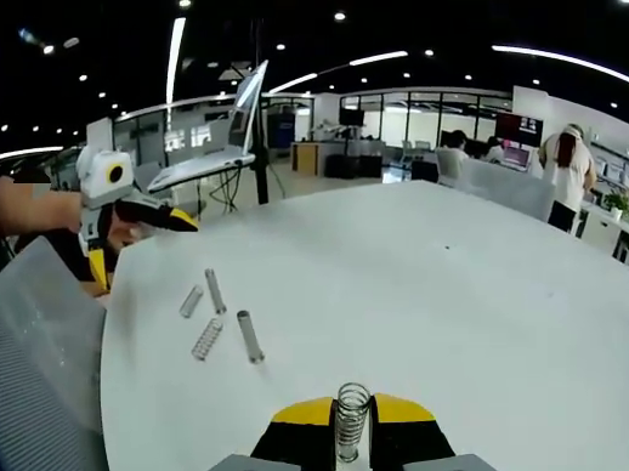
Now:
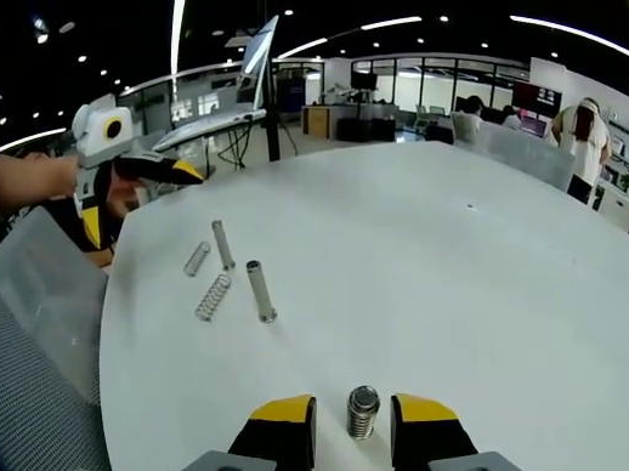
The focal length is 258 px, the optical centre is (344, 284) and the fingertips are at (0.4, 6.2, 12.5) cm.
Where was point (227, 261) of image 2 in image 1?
[219, 306]
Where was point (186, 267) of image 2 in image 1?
[181, 309]
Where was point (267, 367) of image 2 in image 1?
[256, 402]
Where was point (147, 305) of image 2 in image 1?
[146, 341]
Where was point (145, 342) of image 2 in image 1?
[145, 376]
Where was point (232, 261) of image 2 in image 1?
[223, 306]
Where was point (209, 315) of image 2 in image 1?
[204, 355]
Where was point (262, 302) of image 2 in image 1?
[251, 346]
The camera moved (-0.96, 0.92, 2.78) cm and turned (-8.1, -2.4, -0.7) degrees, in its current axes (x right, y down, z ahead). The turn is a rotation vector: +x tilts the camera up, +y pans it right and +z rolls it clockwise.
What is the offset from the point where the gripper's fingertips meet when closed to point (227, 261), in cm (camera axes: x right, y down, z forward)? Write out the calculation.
Same point in image 1: (219, 306)
Lens distortion: small
With the camera's turn undone = (219, 306) rotated by (8.1, 2.4, 0.7) degrees = (232, 268)
Parallax in y = 268 - 261 = 7 px, too small to triangulate
Estimated depth ≈ 26.9 cm
Right of the camera ≈ -13.2 cm
Down from the camera ≈ -2.6 cm
Offset = (right, down, depth) - fingertips = (-13.2, -2.6, 26.9) - (0.4, 6.2, 12.5) = (-13.6, -8.8, 14.4) cm
Between the fingers? no
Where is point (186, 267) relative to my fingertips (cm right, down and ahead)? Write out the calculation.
Same point in image 1: (181, 309)
Lens distortion: too large to triangulate
Estimated depth ≈ 26.4 cm
Right of the camera ≈ -18.7 cm
Down from the camera ≈ -2.0 cm
Offset = (right, down, depth) - fingertips = (-18.7, -2.0, 26.4) - (0.4, 6.2, 12.5) = (-19.1, -8.2, 13.9) cm
Between the fingers? no
